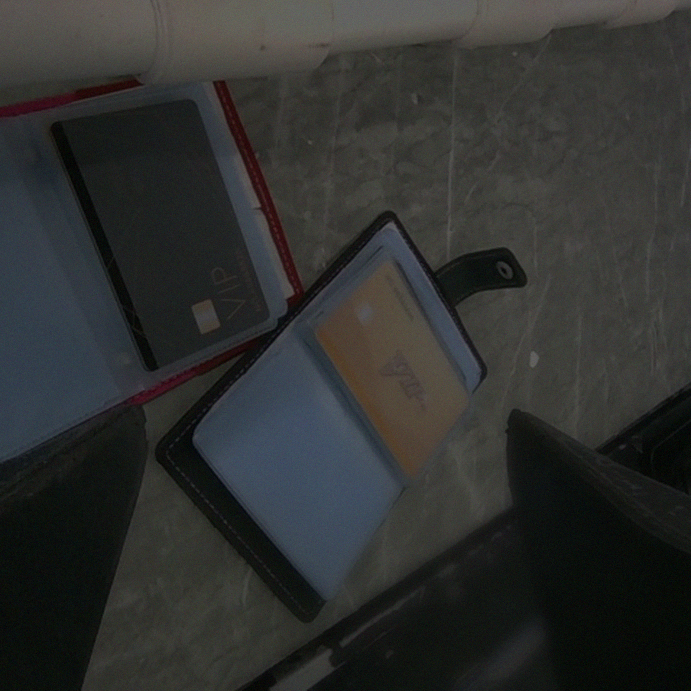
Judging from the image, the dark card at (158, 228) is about 8.4 centimetres long.
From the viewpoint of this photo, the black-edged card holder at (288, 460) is 24.6 centimetres away.
